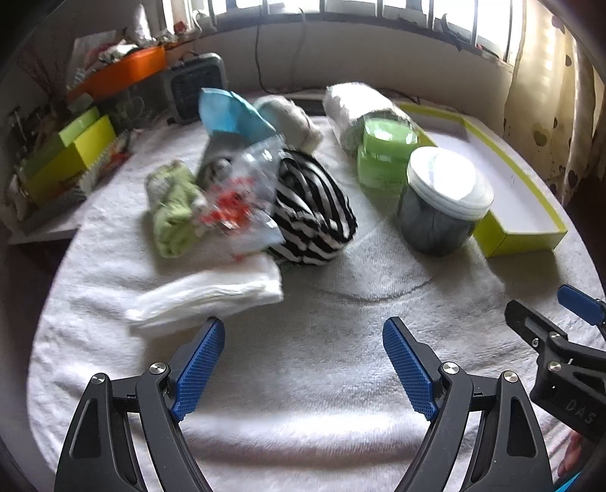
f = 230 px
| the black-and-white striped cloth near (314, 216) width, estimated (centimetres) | 5.3 |
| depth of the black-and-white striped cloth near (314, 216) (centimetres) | 13.4 |
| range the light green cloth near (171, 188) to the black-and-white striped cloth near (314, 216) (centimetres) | 13.3 |
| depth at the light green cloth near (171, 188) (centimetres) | 17.5 |
